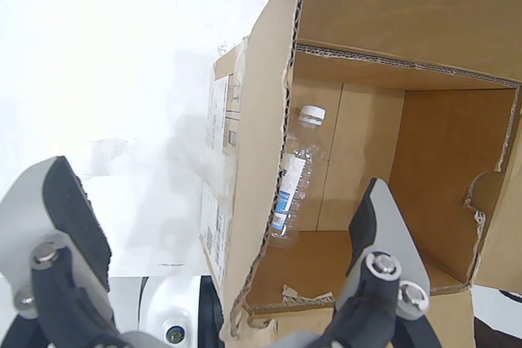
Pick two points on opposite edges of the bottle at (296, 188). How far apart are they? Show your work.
Real span ≈ 18.0 cm
Edges: (286, 246), (311, 105)
Span in the image = √((311 − 286)² + (246 − 105)²) = 143 px
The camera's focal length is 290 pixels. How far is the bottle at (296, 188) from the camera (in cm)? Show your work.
Depth = focal length × real span / span in the image = 290 × 18.0 / 143 = 36.5 cm
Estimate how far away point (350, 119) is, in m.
0.42
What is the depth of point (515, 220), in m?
0.30
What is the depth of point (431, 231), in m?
0.38
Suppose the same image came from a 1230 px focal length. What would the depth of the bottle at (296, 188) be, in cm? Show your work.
Depth = focal length × real span / span in the image = 1230 × 18.0 / 143 = 154.8 cm
